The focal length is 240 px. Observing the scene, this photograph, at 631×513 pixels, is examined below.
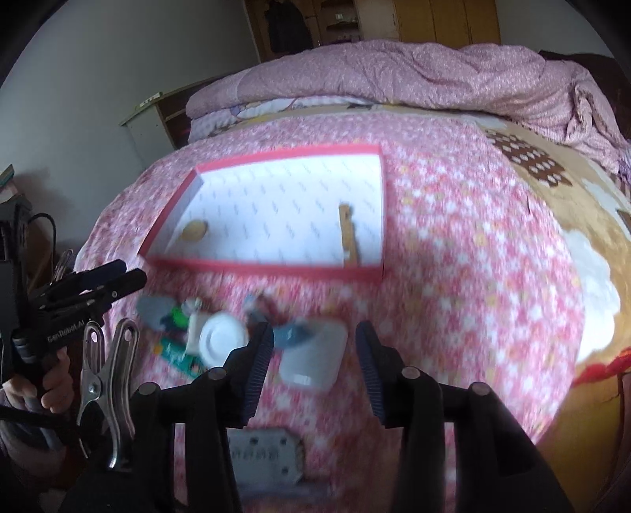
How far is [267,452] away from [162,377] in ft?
0.433

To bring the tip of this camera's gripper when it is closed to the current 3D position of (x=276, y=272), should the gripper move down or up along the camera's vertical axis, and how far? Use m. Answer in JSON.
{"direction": "up", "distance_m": 0.030}

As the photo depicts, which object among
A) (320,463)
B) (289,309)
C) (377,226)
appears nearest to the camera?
(320,463)

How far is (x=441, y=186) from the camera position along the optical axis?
236mm

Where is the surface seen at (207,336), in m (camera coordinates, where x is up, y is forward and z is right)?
(-0.052, 0.160, -0.079)

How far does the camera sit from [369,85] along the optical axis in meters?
0.580

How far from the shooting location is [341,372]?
0.170m

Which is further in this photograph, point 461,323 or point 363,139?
point 363,139

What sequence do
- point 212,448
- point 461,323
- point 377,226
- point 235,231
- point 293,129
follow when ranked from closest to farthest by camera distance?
point 212,448 → point 461,323 → point 377,226 → point 235,231 → point 293,129

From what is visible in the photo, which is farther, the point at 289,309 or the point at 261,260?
the point at 261,260

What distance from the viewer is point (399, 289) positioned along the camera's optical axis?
19.5cm

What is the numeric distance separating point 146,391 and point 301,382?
0.381 feet

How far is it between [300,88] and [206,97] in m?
0.405

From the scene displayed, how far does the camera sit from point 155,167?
524mm

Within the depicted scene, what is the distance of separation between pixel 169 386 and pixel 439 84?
0.848m

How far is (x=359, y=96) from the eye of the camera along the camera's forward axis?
617mm

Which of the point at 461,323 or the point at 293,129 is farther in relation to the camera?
the point at 293,129

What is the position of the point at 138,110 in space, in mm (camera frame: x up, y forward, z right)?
(982, 987, -1127)

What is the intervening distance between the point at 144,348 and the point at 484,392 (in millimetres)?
296

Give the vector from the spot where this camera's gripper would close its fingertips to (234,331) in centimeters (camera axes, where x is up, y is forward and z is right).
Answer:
(-0.9, 2.8, -5.7)

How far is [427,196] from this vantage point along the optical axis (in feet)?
0.787

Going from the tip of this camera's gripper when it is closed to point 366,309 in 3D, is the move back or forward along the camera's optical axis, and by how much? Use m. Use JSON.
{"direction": "forward", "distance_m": 0.063}

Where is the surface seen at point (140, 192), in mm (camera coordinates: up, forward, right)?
(170, 441, -410)

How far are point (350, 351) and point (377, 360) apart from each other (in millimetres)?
99

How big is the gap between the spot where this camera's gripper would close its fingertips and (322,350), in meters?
0.042

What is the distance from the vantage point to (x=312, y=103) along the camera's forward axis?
26.85 inches

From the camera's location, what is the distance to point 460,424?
58 millimetres
